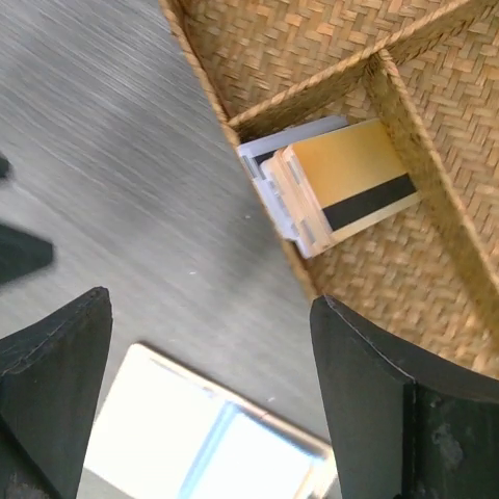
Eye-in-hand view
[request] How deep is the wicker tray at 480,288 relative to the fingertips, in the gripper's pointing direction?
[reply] 5.7 cm
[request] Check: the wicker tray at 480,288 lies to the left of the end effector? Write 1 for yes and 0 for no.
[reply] 0
